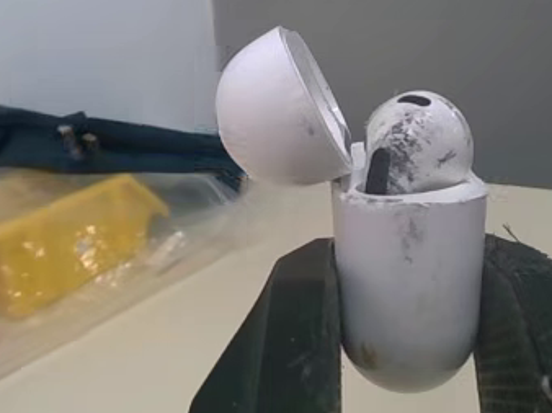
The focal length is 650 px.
The point at [118, 214] and the point at [379, 203]: distance? Answer in inches.
19.0 inches
Roughly how far is the point at [268, 66] from the point at [206, 51] in the actual scene? Answer in inches.
33.6 inches
Depth ordering question: the point at [379, 203] in front of the point at [198, 193] relative to the camera?
Yes
Which one is closer up, the point at [118, 214] or the point at [480, 361]?
The point at [480, 361]
Please tell me the depth of the point at [268, 66] as seen from the camera. Answer in inches.
3.2 inches
Along the viewing direction, how far away is the point at [186, 278]? Answer in inches.
21.7 inches
